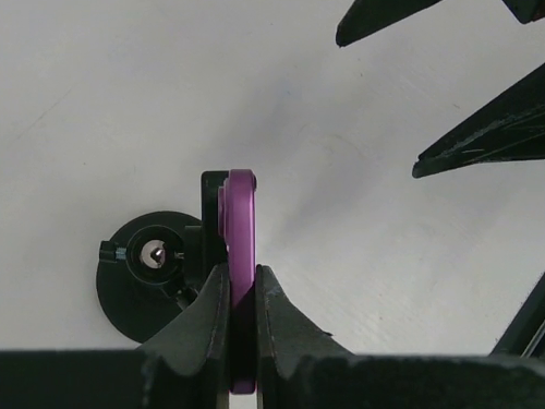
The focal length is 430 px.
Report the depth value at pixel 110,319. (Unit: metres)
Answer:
I'd estimate 0.337 metres.
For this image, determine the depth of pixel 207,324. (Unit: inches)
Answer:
3.6 inches.
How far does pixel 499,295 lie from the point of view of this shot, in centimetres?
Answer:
Its depth is about 41.1 centimetres.
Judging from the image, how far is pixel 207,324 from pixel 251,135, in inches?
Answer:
Estimated: 12.6 inches.
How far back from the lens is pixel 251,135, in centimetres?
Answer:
39.9 centimetres, roughly.
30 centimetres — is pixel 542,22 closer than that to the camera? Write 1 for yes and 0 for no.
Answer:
0
